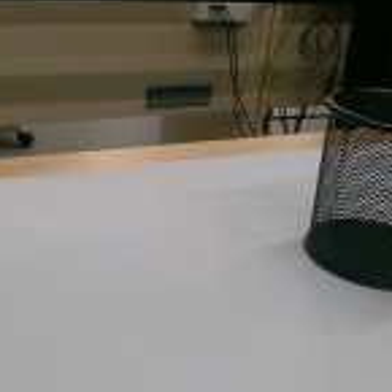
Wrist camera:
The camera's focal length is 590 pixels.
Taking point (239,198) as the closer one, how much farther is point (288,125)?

About 144.8 cm.

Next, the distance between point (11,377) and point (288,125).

About 172.8 cm.

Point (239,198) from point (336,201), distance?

About 11.6 cm.

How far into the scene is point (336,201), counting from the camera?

About 35.6 cm.

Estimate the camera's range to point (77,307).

About 30.1 cm.

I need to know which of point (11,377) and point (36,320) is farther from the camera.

Point (36,320).

